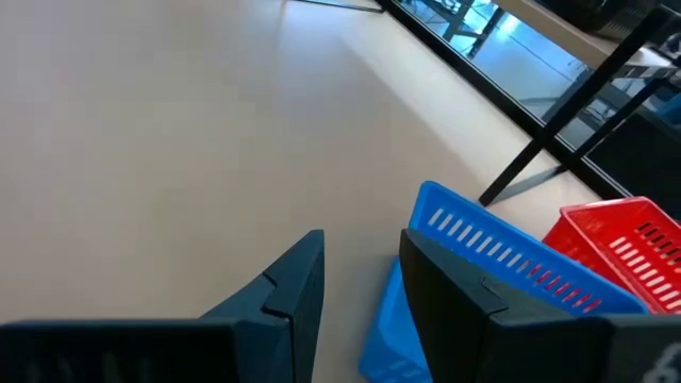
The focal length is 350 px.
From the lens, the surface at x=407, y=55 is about 510 millimeters away.
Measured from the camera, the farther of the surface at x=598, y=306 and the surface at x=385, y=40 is the surface at x=385, y=40.
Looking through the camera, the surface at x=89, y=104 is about 230 millimeters away.
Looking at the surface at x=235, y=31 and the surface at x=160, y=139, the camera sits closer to the surface at x=160, y=139.
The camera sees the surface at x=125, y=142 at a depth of 220 millimeters.
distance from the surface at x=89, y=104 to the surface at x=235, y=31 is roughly 190 millimeters
